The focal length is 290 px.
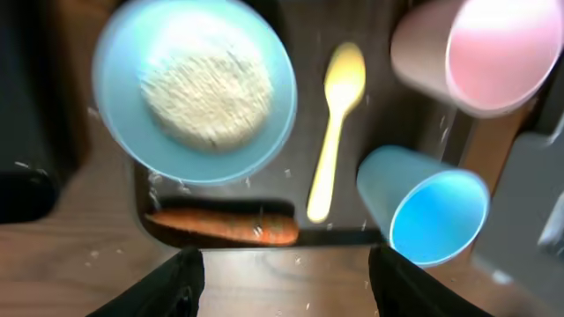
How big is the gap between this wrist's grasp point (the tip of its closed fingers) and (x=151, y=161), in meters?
0.13

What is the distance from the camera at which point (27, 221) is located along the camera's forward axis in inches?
7.71

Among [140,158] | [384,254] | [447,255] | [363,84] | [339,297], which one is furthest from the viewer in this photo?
[339,297]

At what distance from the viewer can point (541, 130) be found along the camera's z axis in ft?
0.90

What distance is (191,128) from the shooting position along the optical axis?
21.8cm

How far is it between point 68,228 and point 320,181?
0.22m

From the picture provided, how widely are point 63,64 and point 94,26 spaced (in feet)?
0.12

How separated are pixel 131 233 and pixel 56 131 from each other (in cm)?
10.3

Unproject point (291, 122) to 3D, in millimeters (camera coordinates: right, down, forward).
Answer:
(5, -24, 194)

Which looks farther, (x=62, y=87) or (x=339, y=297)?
(x=339, y=297)

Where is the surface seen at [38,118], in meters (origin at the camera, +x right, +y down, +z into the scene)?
(-0.168, -0.028, 0.193)

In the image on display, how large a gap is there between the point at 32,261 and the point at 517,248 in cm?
46.5

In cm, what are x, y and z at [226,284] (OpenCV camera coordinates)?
(-5.9, 13.0, 29.6)

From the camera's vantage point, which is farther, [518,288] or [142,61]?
[518,288]

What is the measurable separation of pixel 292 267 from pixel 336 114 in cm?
16.7

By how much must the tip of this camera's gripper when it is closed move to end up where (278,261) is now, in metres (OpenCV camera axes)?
(-0.005, 0.072, 0.201)

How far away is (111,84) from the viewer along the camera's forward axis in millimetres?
173

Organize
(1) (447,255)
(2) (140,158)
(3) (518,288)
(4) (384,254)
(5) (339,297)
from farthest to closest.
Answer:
(3) (518,288), (5) (339,297), (1) (447,255), (2) (140,158), (4) (384,254)

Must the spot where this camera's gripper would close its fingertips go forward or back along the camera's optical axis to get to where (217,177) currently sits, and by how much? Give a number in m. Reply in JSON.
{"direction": "forward", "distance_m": 0.106}

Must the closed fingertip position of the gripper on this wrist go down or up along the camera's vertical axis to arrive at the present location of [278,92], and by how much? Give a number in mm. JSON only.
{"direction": "up", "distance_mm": 82}

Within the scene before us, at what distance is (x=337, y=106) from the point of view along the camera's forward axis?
0.24m

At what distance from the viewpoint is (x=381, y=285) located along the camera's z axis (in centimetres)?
8.6

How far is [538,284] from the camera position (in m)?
0.28

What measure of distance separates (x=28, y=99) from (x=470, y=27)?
31.3 cm

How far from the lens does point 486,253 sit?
1.073 ft

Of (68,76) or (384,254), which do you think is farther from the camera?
(68,76)

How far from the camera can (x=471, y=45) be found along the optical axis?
8.36 inches
